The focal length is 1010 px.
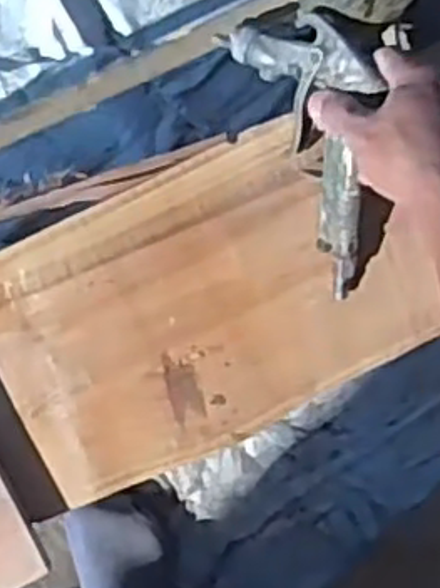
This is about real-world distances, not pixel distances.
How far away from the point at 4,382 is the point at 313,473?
587mm

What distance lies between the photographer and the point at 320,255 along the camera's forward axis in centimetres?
75.7

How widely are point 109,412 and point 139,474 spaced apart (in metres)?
0.05

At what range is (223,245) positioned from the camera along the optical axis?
75.4 centimetres

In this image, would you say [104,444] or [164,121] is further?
[164,121]

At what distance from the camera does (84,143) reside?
1.14m

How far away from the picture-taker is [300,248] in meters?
0.76

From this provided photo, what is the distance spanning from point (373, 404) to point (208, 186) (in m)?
0.58

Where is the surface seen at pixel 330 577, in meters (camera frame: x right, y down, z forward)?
(0.131, 0.339, 1.251)

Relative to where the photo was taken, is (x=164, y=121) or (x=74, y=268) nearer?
(x=74, y=268)

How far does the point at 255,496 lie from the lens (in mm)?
1228

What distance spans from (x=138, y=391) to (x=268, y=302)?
0.12 metres

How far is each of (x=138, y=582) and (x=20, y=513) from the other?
1.427 feet

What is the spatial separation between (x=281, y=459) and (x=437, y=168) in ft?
2.30

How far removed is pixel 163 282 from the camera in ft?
2.45

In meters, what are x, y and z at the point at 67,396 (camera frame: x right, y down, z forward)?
(-0.113, 0.075, 0.747)

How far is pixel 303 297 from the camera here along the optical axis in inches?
29.96

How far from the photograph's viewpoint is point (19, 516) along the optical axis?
0.73m

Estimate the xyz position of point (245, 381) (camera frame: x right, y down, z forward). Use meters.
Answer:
(0.018, 0.065, 0.767)

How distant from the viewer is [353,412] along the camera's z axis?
1244mm

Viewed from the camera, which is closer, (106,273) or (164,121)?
(106,273)
